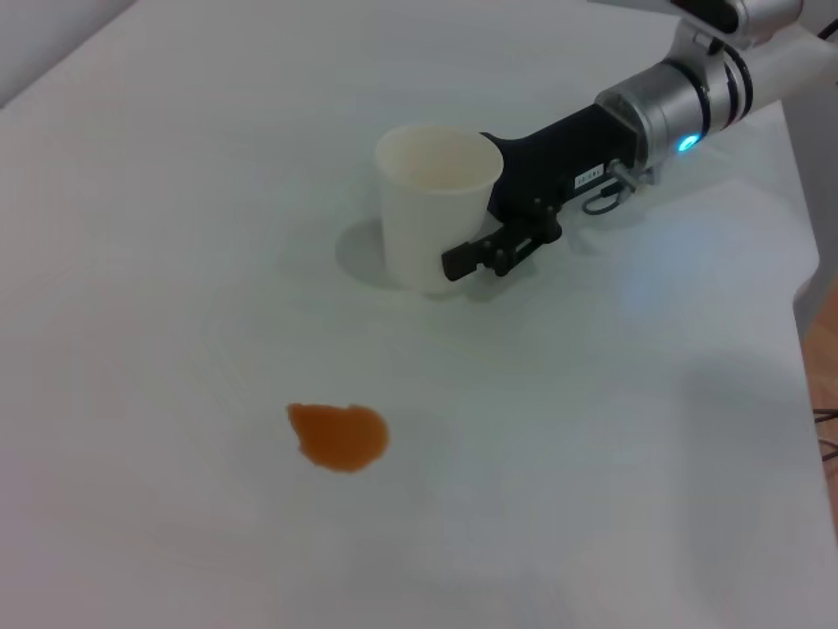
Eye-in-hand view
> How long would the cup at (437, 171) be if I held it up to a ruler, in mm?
96
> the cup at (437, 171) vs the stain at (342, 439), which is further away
cup
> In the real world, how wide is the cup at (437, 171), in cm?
6.0
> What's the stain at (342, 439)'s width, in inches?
1.7
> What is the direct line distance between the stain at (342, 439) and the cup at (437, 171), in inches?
6.7
